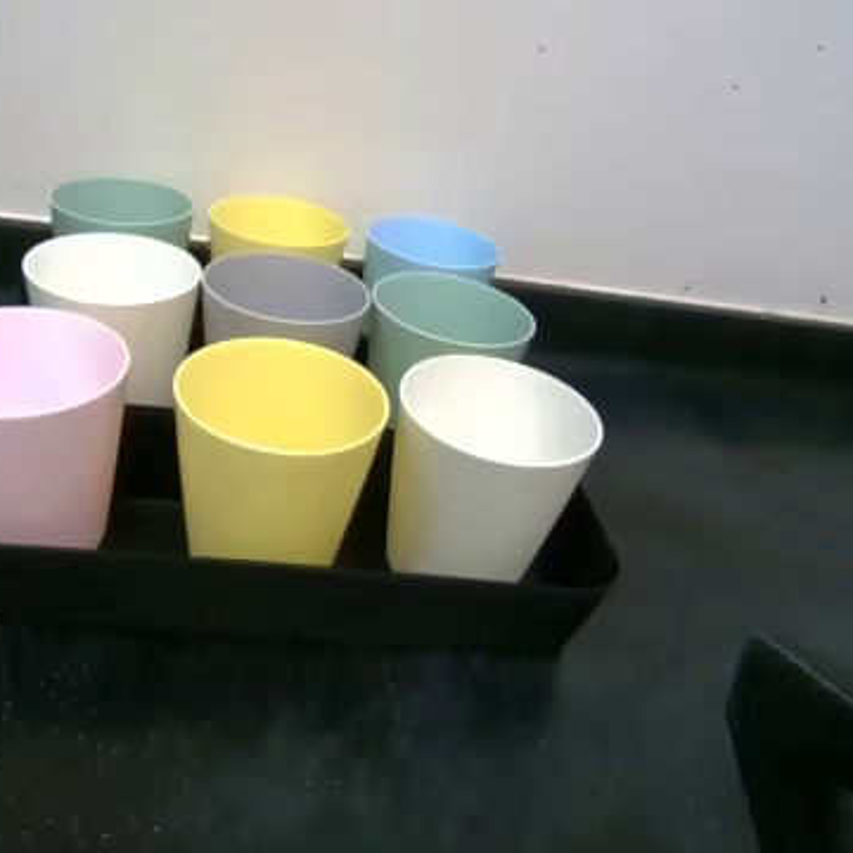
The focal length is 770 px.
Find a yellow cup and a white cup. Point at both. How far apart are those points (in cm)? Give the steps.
Yellow cup: at (283, 406), depth ≈ 30.2 cm
White cup: at (498, 427), depth ≈ 31.2 cm
Gap in the image plane ≈ 8.7 cm
Depth gap = 31.2 - 30.2 = 1.0 cm
Straight-line distance = √(gap in the image plane² + depth gap²) = √(8.7² + 1.0²) = 8.8 cm
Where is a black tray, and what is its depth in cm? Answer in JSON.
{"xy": [131, 584], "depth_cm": 26.1}
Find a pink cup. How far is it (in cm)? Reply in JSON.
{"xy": [8, 375], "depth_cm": 28.4}
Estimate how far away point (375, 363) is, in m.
0.358
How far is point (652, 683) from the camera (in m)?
0.298
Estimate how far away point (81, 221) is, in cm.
38.7
